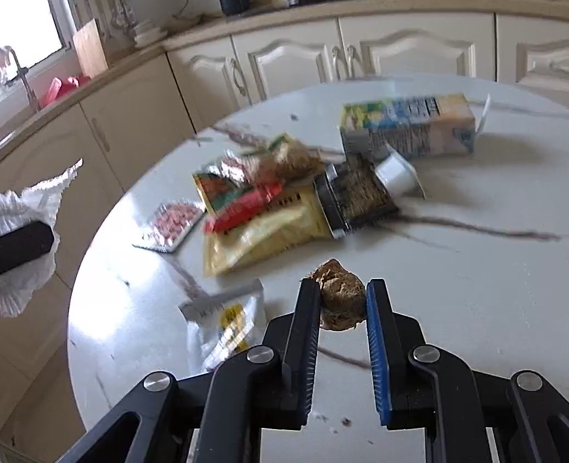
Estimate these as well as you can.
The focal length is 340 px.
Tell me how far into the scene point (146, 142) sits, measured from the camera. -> 1296 millimetres
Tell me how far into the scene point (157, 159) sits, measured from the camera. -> 1361 millimetres
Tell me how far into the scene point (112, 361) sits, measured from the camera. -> 222 millimetres
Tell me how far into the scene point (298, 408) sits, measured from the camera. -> 68 millimetres
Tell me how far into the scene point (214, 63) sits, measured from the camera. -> 1141 millimetres
